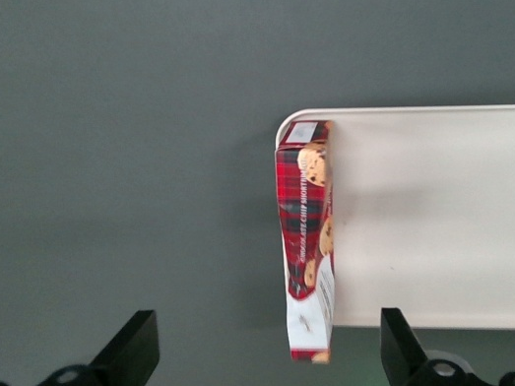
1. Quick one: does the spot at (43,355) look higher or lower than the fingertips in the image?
In the image, the spot at (43,355) appears lower than the fingertips.
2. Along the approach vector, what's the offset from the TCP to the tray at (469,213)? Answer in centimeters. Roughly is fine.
21 centimeters.
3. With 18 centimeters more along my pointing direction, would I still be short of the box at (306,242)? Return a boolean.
False
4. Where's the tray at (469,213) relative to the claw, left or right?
Right.
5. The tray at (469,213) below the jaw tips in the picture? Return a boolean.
False.
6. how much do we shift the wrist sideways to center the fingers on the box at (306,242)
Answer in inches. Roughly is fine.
Right by 1 inch.
